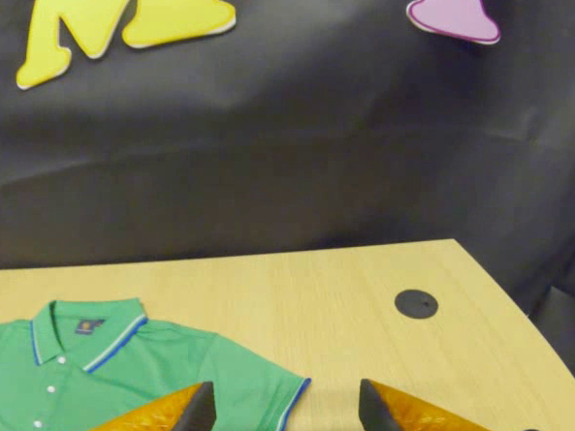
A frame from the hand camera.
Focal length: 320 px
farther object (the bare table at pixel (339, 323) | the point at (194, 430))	the bare table at pixel (339, 323)
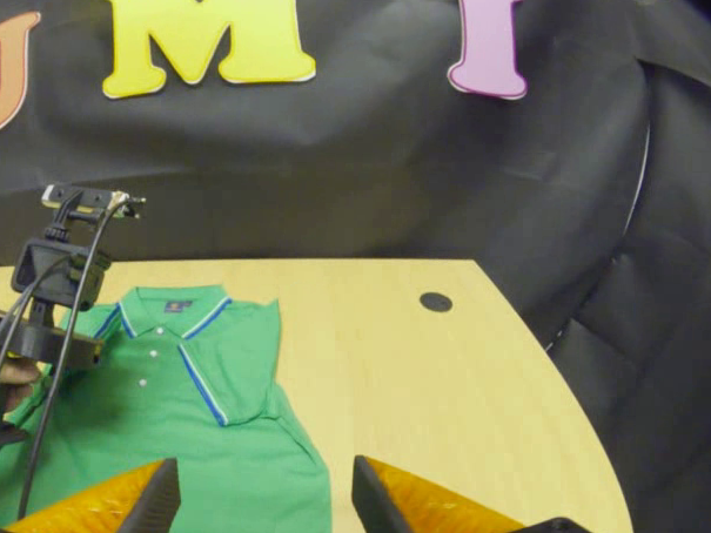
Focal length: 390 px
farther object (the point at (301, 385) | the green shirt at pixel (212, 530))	the point at (301, 385)
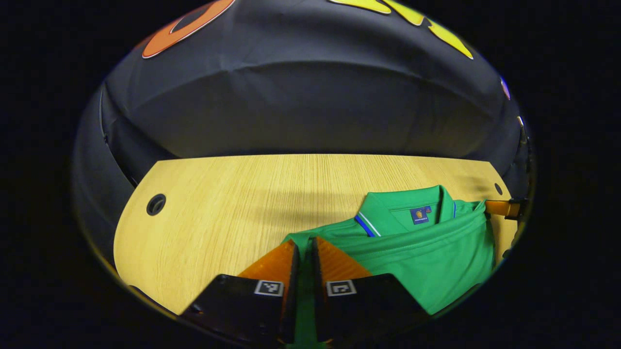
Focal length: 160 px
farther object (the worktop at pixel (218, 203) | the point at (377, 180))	the point at (377, 180)
